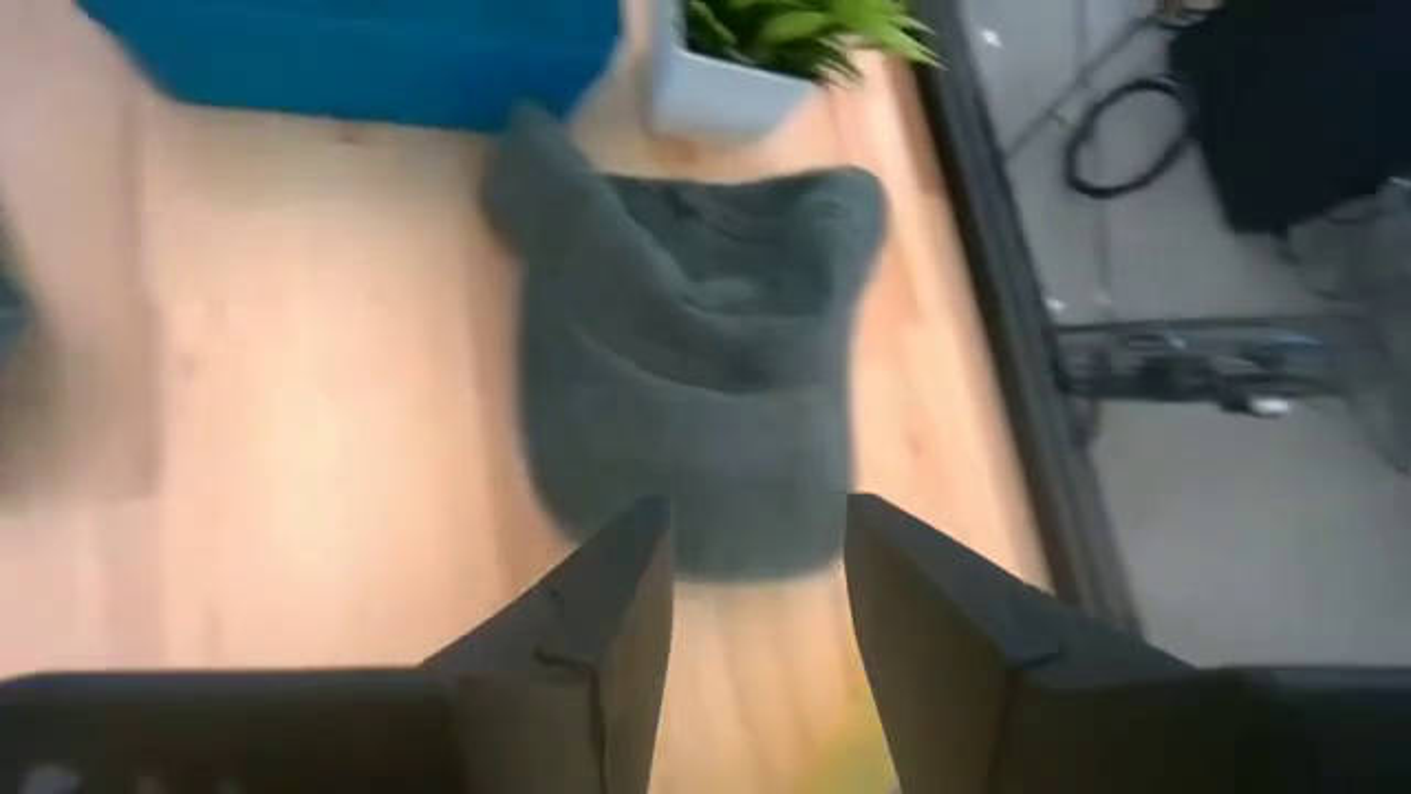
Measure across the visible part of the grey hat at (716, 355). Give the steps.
Actual span ≈ 13.1 cm
Edges: (520, 330), (846, 372)
Span in the image = sqrt((846 - 520)^2 + (372 - 330)^2) = 329 px
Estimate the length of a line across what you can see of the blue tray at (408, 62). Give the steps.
Actual span ≈ 16.0 cm
Edges: (142, 66), (602, 66)
Span in the image = 602 - 142 = 460 px
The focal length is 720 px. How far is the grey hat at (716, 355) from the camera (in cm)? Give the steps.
Depth = focal length * actual span / span in the image = 720 * 13.1 / 329 = 28.7 cm
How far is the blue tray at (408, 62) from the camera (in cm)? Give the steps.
Depth = focal length * actual span / span in the image = 720 * 16.0 / 460 = 25.0 cm
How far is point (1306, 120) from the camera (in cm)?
176.9
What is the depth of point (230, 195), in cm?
27.5
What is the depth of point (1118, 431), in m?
1.660
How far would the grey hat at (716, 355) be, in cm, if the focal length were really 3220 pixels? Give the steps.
Depth = focal length * actual span / span in the image = 3220 * 13.1 / 329 = 128.2 cm
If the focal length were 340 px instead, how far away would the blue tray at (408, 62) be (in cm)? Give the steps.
Depth = focal length * actual span / span in the image = 340 * 16.0 / 460 = 11.8 cm
